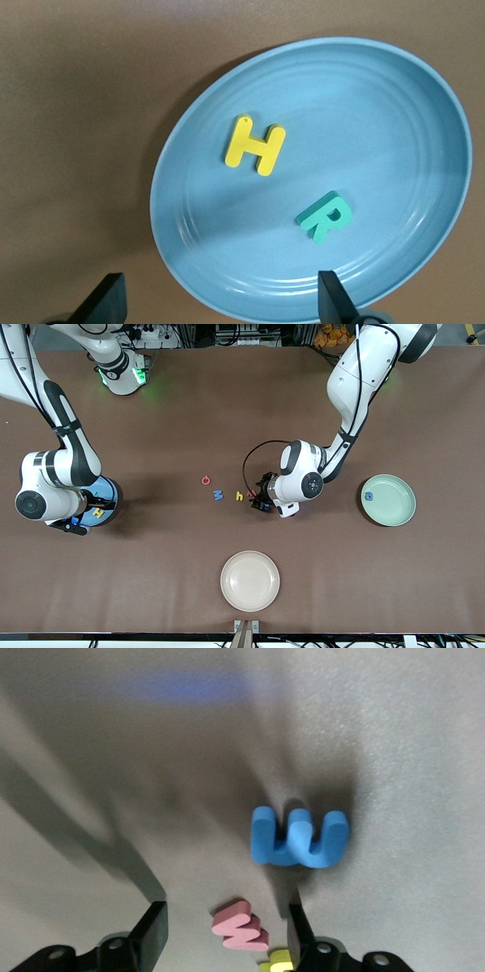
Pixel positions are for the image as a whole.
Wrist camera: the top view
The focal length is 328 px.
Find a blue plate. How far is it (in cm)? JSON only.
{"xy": [395, 88], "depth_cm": 18.9}
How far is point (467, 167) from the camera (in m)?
0.199
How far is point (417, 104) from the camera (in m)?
0.194
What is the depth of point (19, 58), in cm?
16.4
